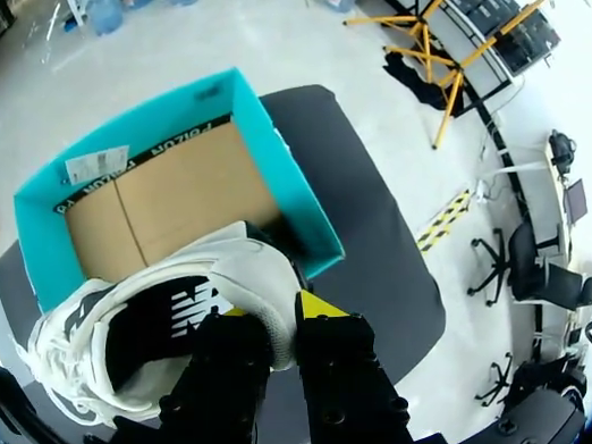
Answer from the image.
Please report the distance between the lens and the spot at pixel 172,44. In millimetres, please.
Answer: 1167 millimetres
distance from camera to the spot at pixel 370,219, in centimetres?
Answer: 46.0 centimetres
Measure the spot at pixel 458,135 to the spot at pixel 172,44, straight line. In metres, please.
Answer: 2.404 metres
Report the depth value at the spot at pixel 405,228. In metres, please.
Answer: 0.480 metres
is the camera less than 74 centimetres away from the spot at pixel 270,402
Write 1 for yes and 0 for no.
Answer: 1
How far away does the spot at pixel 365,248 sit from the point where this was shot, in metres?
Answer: 0.451 metres
